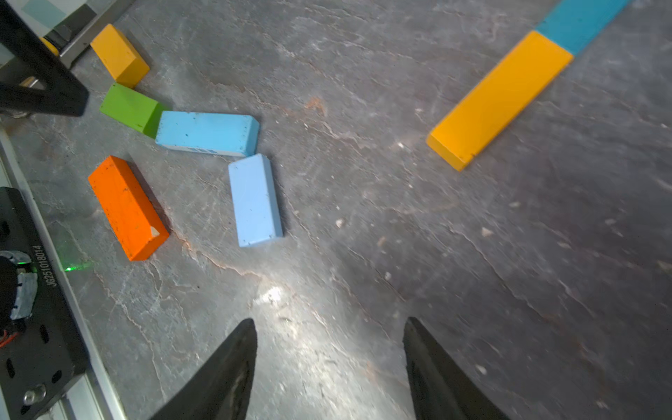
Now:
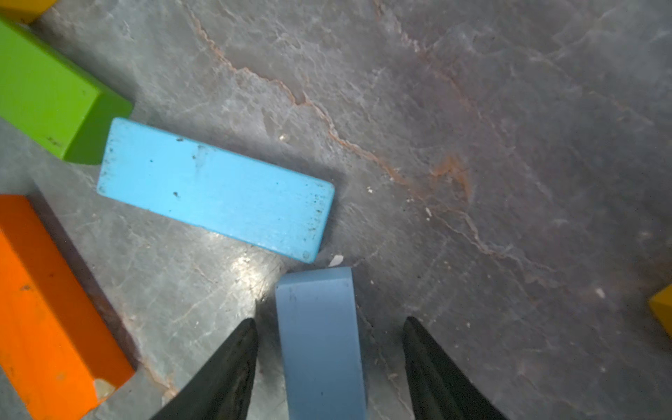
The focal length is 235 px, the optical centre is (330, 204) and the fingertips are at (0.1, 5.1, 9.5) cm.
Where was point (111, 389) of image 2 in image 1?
[157, 233]
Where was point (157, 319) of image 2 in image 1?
[180, 206]
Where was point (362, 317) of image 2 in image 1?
[277, 183]
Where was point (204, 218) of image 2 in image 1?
[197, 143]
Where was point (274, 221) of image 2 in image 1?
[227, 136]
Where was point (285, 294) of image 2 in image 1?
[232, 167]
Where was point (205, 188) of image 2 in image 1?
[199, 129]
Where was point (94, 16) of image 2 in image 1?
[157, 79]
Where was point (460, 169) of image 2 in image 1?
[319, 102]
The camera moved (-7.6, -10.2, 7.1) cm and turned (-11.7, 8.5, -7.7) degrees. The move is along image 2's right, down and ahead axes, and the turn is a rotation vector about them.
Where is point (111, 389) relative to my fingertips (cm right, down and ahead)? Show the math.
In image 1: (157, 233)
Lens distortion: small
Corrected for the turn = (157, 233) rotated by (11.7, -8.5, 7.7) degrees = (95, 156)
Parallax in y = 156 - 389 = -233 px
Pixels from centre = 156 - 204 = -48 px
Depth = (focal length * move down - pixels from centre * move ahead) / parallax = (235 * (-10.2) - (-48) * 7.1) / (-233) = (-2397 - (-340.8)) / (-233) = -2056.2 / (-233) = 8.8 cm
Right of the camera ≈ -8.2 cm
Down from the camera ≈ 6.5 cm
Offset = (right, down, depth) - fingertips = (-8.2, 6.5, 8.8) - (0.1, 5.1, 9.5) = (-8.3, 1.4, -0.7) cm
Between the fingers? no
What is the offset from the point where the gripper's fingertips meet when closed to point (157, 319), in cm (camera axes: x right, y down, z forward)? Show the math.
In image 1: (180, 206)
Lens distortion: small
Corrected for the turn = (180, 206) rotated by (11.7, -8.5, 7.7) degrees = (124, 129)
Parallax in y = 129 - 319 = -190 px
Pixels from centre = 129 - 204 = -75 px
Depth = (focal length * move down - pixels from centre * move ahead) / parallax = (235 * (-10.2) - (-75) * 7.1) / (-190) = (-2397 - (-532.5)) / (-190) = -1864.5 / (-190) = 9.8 cm
Right of the camera ≈ -7.3 cm
Down from the camera ≈ 4.5 cm
Offset = (right, down, depth) - fingertips = (-7.3, 4.5, 9.8) - (0.1, 5.1, 9.5) = (-7.4, -0.6, 0.3) cm
Between the fingers? no
